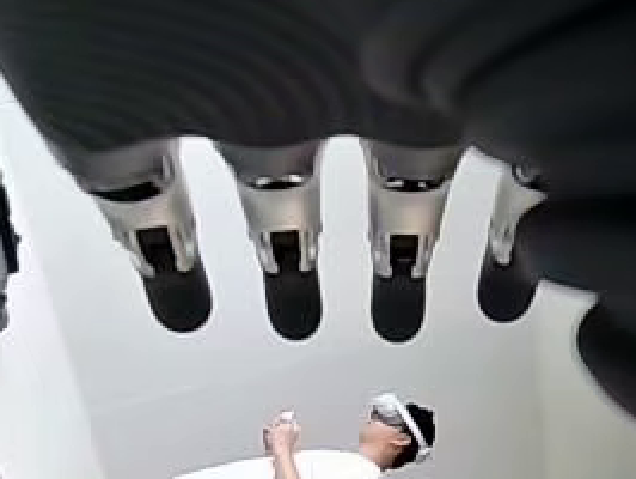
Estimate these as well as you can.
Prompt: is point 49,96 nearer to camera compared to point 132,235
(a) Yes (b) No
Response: (a)

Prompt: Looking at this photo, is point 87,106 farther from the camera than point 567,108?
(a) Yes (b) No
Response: (a)

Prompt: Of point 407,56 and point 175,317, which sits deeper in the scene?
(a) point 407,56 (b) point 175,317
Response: (b)

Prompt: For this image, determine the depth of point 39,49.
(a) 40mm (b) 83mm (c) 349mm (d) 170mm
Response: (b)

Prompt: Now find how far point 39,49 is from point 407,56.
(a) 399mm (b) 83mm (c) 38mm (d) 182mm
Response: (c)

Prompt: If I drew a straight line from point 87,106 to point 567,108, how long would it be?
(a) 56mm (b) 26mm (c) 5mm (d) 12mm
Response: (a)

